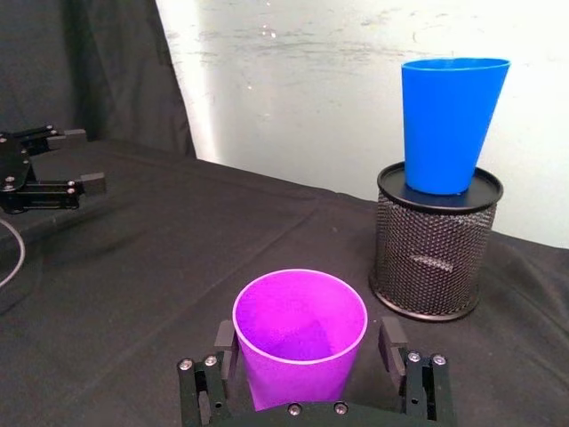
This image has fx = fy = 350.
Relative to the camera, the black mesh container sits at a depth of 24cm.
